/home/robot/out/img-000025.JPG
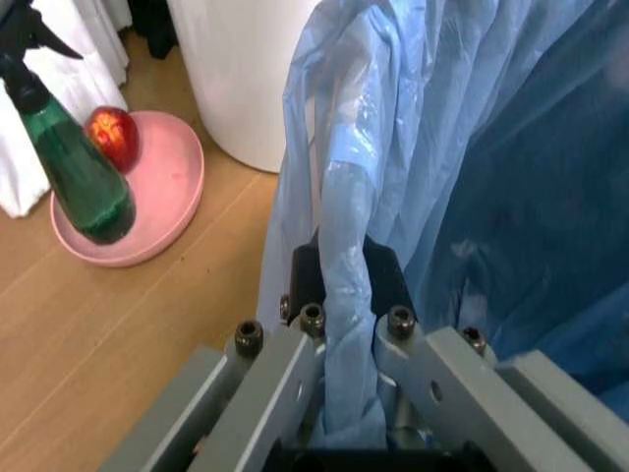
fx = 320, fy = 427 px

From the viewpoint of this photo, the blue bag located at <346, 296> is 3.6 inches away.
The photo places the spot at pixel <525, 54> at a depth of 6.1 inches.
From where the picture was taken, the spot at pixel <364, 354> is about 3.5 inches away.
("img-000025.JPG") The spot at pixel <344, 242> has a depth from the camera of 3.6 inches.
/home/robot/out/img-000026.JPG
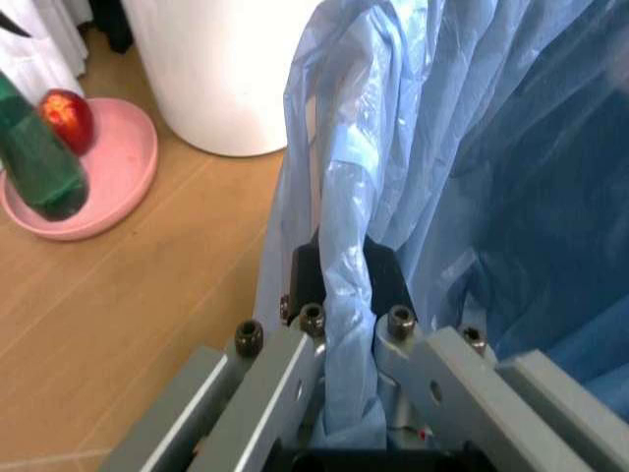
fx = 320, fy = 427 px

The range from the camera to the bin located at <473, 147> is 8.1 inches.
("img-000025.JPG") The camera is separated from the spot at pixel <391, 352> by 3.5 inches.
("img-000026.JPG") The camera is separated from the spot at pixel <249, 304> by 17.3 inches.
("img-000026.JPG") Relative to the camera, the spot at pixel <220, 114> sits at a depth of 19.2 inches.
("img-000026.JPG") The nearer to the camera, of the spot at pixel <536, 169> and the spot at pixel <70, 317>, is the spot at pixel <536, 169>.
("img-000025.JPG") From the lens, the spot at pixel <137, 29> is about 25.1 inches away.
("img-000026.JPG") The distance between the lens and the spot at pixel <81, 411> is 14.5 inches.
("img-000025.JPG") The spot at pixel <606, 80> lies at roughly 6.3 inches from the camera.
